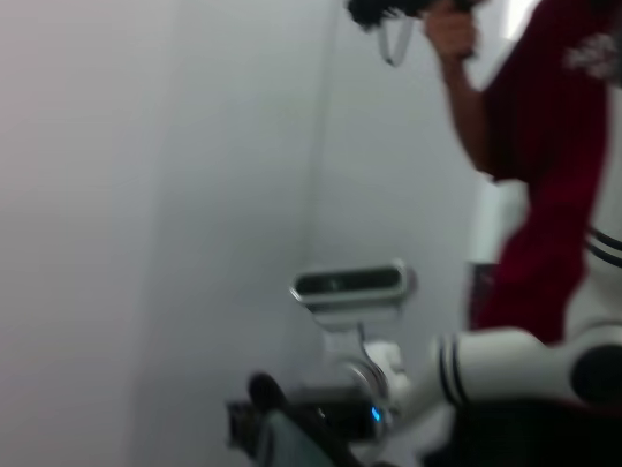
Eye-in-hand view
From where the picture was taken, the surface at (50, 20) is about 78.0 cm away.
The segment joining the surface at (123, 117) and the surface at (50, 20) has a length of 13.5 cm.
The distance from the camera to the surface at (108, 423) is 85.4 cm.
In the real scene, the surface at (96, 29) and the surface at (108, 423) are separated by 46.6 cm, point to point.
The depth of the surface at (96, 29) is 82.6 cm.
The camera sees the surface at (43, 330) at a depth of 78.7 cm.
